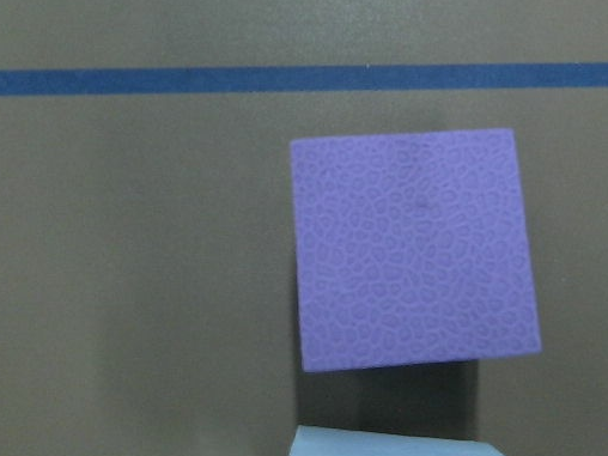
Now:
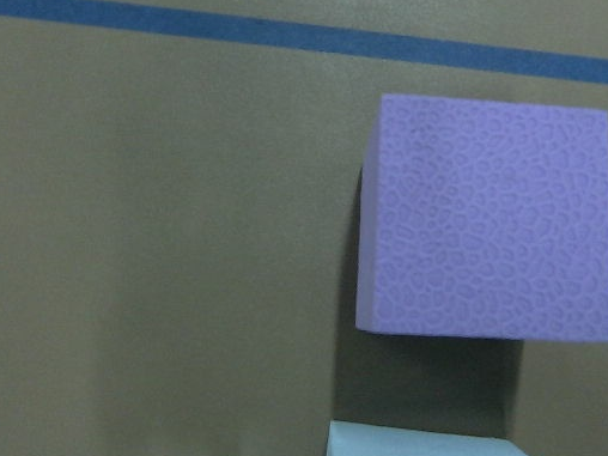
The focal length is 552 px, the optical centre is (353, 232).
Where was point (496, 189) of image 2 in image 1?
[410, 218]
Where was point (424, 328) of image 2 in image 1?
[354, 362]
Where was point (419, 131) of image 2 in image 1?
[330, 171]
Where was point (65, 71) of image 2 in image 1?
[5, 143]
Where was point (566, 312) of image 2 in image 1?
[491, 329]
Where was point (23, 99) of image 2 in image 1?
out of view
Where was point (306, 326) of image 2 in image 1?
[265, 361]
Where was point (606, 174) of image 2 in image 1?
[516, 189]
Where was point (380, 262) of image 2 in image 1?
[305, 303]
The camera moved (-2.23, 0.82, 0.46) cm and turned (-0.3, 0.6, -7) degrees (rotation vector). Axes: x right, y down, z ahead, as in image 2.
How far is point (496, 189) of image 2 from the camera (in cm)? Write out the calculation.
Match in image 1: (410, 218)
Lens distortion: small
With the camera's turn undone = (410, 218) rotated by (0.3, -0.6, 7) degrees = (406, 222)
Parallax in x = 406 - 496 = -90 px
Pixels from centre = 406 - 353 = 53 px
Depth = (focal length * move right - pixels from centre * move ahead) / parallax = (552 * (-2.23) - 53 * 0.46) / (-90) = (-1230.96 - 24.38) / (-90) = -1255.34 / (-90) = 13.9 cm
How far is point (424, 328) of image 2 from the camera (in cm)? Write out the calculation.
Match in image 1: (354, 362)
Lens distortion: small
With the camera's turn undone = (354, 362) rotated by (0.3, -0.6, 7) degrees = (333, 358)
Parallax in x = 333 - 424 = -91 px
Pixels from centre = 333 - 353 = -20 px
Depth = (focal length * move right - pixels from centre * move ahead) / parallax = (552 * (-2.23) - (-20) * 0.46) / (-91) = (-1230.96 - (-9.2)) / (-91) = -1221.76 / (-91) = 13.4 cm
